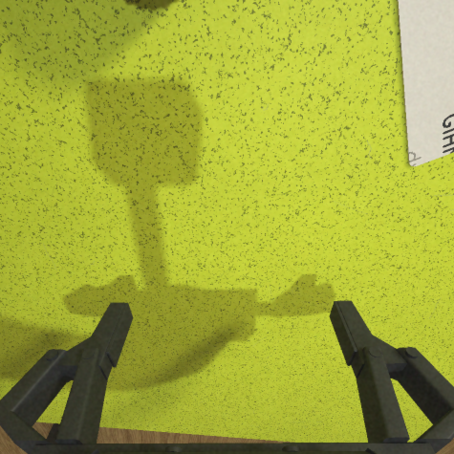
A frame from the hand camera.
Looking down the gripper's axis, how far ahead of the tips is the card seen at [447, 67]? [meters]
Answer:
Roughly 0.04 meters.
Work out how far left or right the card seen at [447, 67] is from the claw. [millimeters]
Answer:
87 millimeters to the right.
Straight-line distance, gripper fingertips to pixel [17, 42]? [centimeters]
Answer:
Roughly 14 centimeters.
